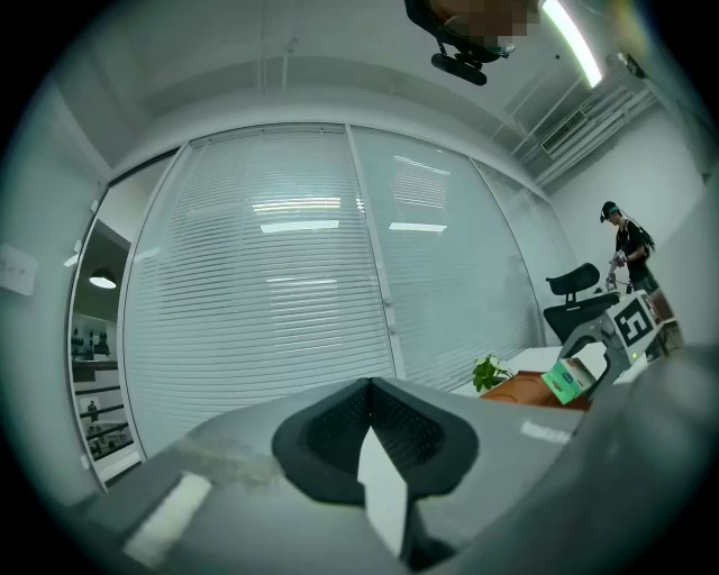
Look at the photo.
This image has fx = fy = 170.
What's the camera depth reading for point column 503, row 291? Answer in a sentence.
Answer:
From the viewpoint of this photo, point column 503, row 291 is 30 in away.
Point column 399, row 321 — depth? Tell me briefly.
Answer:
Point column 399, row 321 sits 23 in from the camera.
Which is farther away in this picture, point column 340, row 298 or point column 390, row 427? Answer in a sentence.
Answer:
Measured from the camera, the farther of point column 340, row 298 and point column 390, row 427 is point column 340, row 298.
distance from camera to point column 466, row 384? Answer in a sentence.
Answer:
The distance between the lens and point column 466, row 384 is 22 in.
